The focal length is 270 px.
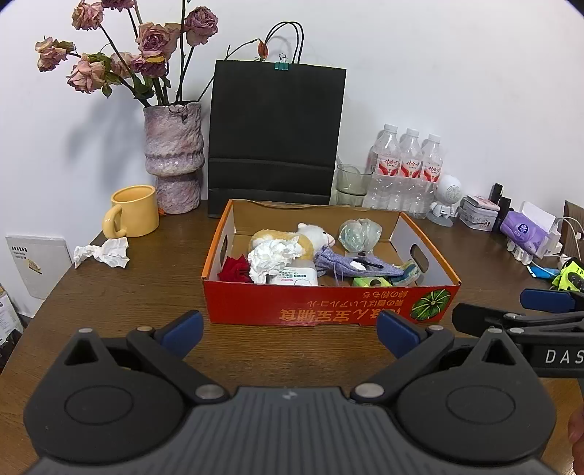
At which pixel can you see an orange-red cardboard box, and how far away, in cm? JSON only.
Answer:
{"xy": [328, 304], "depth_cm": 30.9}

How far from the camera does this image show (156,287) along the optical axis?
366 mm

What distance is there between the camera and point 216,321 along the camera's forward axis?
319mm

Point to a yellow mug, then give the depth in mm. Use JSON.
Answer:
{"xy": [133, 216], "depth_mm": 452}

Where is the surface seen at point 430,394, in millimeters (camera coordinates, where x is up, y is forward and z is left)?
(-37, 53, -34)

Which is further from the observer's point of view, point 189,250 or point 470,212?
point 470,212

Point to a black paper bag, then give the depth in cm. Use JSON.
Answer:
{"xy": [274, 135], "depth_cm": 49.8}

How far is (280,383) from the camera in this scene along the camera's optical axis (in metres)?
0.26

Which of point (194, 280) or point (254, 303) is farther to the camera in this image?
point (194, 280)

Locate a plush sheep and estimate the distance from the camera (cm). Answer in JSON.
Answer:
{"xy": [310, 235], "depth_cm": 42.8}

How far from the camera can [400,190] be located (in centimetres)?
62.8

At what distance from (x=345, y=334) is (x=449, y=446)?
0.30m

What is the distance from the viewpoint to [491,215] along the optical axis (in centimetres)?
64.5

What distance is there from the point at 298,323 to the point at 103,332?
0.836 feet

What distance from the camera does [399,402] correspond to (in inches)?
2.07

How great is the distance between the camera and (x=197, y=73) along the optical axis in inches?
20.00

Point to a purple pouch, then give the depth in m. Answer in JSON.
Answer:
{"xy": [343, 265], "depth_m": 0.385}

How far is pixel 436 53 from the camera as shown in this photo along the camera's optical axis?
490 mm

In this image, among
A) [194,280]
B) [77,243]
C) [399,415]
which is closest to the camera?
[399,415]

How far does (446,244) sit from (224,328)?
517 mm

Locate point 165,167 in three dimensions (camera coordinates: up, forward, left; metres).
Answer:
(0.154, 0.495, 0.253)

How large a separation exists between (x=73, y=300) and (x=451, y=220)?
90.2 centimetres

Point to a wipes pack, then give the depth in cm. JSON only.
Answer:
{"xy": [295, 275], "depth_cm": 34.8}
